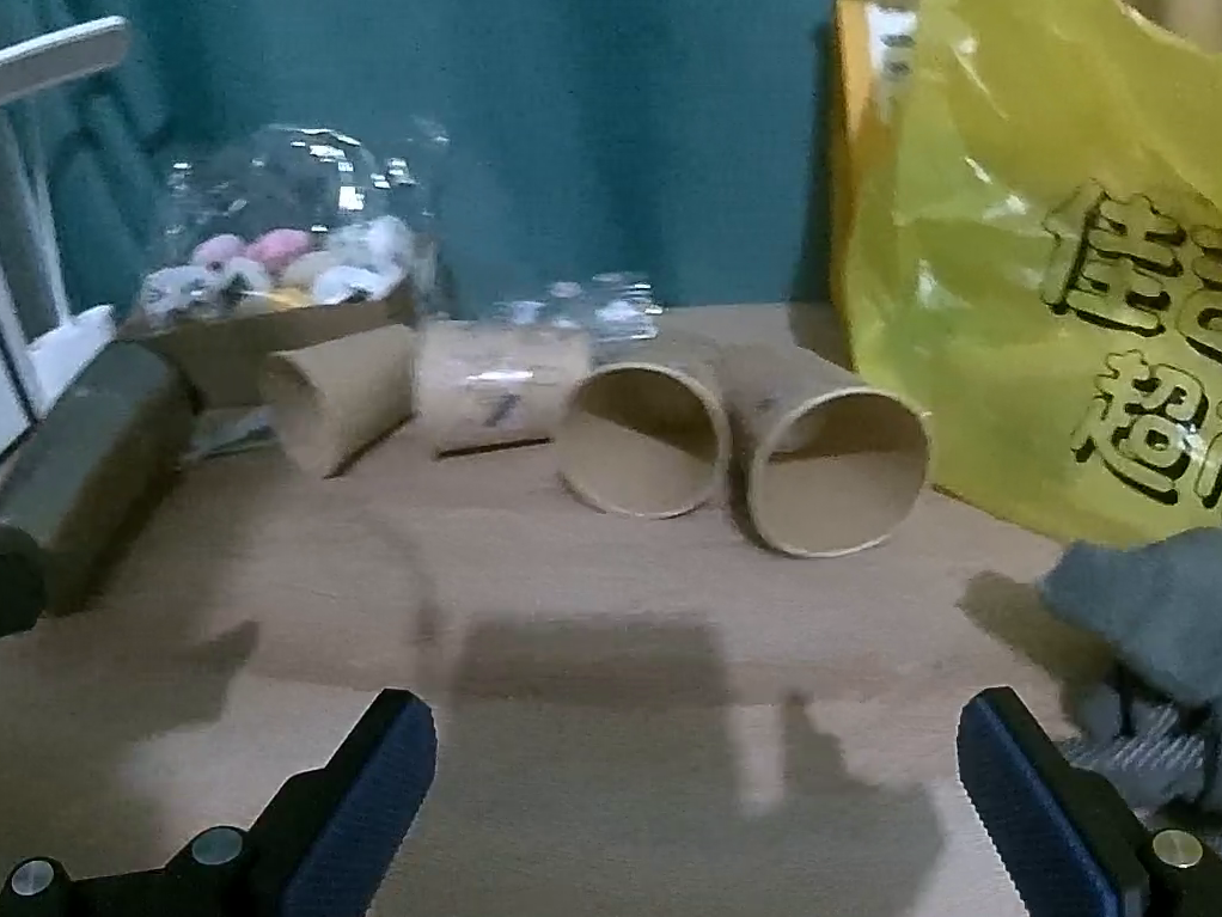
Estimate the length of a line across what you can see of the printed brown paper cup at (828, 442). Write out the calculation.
Real size ~ 7.3 cm
Endpoints: (739, 460), (924, 423)
Apparent size = sqrt((924 - 739)**2 + (460 - 423)**2) = 189 px
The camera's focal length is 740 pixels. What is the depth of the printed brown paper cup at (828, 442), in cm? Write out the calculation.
Depth = focal length * real size / apparent size = 740 * 7.3 / 189 = 28.6 cm
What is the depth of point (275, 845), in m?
0.068
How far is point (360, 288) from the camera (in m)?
0.434
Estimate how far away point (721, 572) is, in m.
0.287
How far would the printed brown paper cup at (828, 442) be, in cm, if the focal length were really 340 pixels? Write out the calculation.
Depth = focal length * real size / apparent size = 340 * 7.3 / 189 = 13.1 cm
